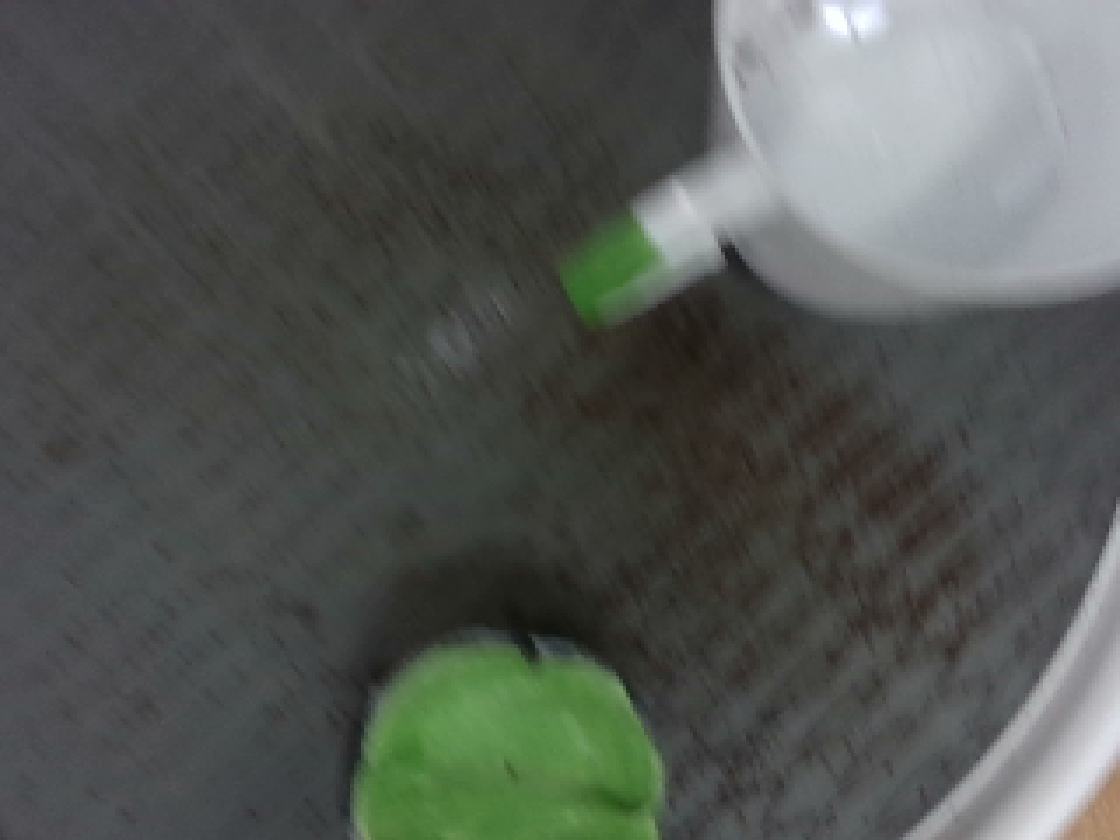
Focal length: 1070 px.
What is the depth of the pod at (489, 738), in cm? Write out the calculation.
True size ≈ 4.5 cm
Opposite edges: (365, 738), (649, 738)
Size in pixels = 649 − 365 = 284 px
Depth = focal length × true size ÷ size in pixels = 1070 × 4.5 ÷ 284 = 17.0 cm
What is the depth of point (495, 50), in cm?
21.8
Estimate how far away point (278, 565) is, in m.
0.21
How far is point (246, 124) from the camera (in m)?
0.22
